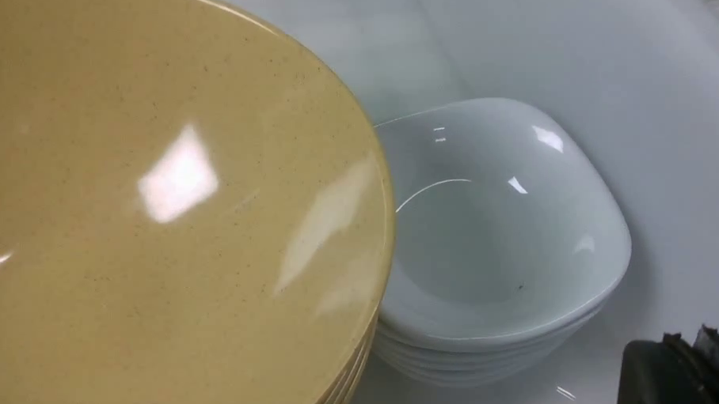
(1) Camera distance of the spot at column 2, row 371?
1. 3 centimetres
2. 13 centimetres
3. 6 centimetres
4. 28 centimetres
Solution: 4
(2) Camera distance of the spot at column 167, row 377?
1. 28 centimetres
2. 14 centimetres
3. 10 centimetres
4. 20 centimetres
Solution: 1
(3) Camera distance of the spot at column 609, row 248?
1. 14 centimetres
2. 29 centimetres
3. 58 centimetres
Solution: 2
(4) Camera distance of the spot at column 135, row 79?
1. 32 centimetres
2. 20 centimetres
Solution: 1
